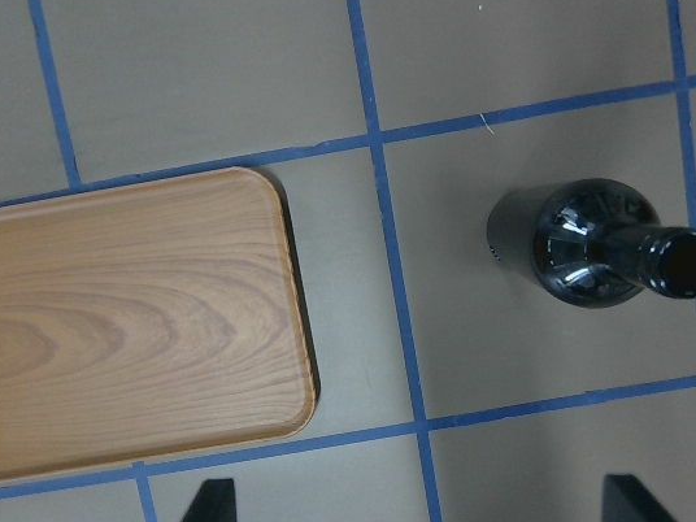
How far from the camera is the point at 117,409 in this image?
0.51 m

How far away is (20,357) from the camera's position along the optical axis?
0.51 meters

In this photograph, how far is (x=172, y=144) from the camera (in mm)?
486

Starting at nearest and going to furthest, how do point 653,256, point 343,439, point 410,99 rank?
point 653,256
point 410,99
point 343,439

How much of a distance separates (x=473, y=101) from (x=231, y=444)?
0.34m

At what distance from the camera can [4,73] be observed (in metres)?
0.49

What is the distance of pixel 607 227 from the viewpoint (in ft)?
0.98

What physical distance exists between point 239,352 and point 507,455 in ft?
0.79

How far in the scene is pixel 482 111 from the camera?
0.47 metres

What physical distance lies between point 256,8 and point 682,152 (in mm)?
353

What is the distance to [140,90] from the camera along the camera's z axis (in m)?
0.48

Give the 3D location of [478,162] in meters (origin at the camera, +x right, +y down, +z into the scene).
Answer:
(0.104, -0.078, 0.478)

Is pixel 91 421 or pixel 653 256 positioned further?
pixel 91 421

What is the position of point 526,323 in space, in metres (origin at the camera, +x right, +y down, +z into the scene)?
(0.147, 0.052, 0.490)

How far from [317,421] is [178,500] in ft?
0.46

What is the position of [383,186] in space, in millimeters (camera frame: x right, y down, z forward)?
(29, -60, 483)

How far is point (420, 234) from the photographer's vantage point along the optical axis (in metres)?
0.49

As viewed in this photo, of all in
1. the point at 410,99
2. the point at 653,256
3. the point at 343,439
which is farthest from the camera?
the point at 343,439

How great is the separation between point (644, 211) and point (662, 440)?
0.913 feet

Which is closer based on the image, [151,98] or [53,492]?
[151,98]

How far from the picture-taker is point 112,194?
19.32 inches

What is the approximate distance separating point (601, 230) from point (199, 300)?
32.1 cm

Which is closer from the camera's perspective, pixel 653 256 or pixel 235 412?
pixel 653 256
